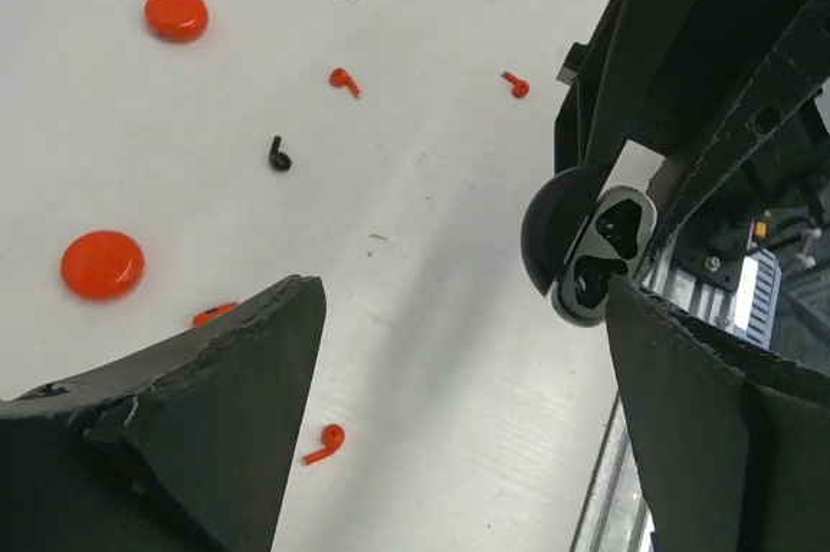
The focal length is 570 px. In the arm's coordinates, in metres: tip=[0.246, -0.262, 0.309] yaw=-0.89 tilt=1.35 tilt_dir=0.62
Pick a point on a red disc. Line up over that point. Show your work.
Red disc: at (104, 263)
Going straight down, the gripper lands at: (356, 419)
Error right in the picture: about -0.180 m
Error up in the picture: about 0.088 m
Picture right, in the arm's axes = (cos(yaw), sin(yaw)) = (cos(-0.89), sin(-0.89)) = (0.629, -0.777)
Picture up, in the arm's axes = (-sin(yaw), cos(yaw)) = (0.777, 0.629)
Move = error right * picture right + error up * picture up = -0.180 * (0.629, -0.777) + 0.088 * (0.777, 0.629) = (-0.045, 0.195) m
Target = tip + move = (0.246, -0.262) + (-0.045, 0.195) = (0.201, -0.067) m
Distance to move = sqrt((-0.045)^2 + 0.195^2) = 0.200 m
Lined up before moving (within 0.02 m)? 0.200 >= 0.02, so no
